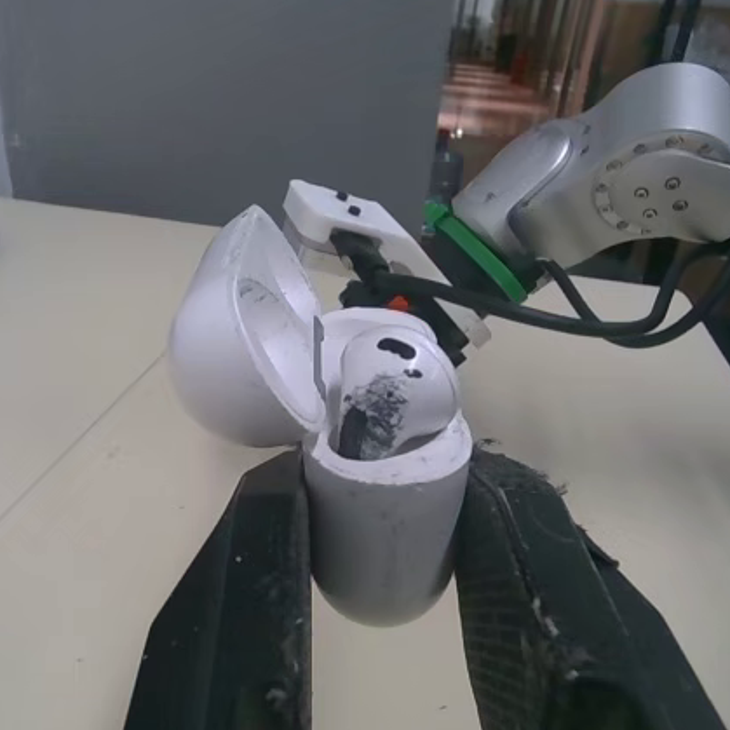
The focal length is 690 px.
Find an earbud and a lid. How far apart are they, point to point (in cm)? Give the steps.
Earbud: pixel (399, 387), depth ≈ 8.0 cm
Lid: pixel (244, 335), depth ≈ 8.9 cm
Gap across the image ≈ 2.0 cm
Depth gap = 8.9 − 8.0 = 0.9 cm
Total distance = √(gap across the image² + depth gap²) = √(2.0² + 0.9²) = 2.2 cm
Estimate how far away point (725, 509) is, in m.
0.347
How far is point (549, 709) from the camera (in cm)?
6.1
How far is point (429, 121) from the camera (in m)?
0.753
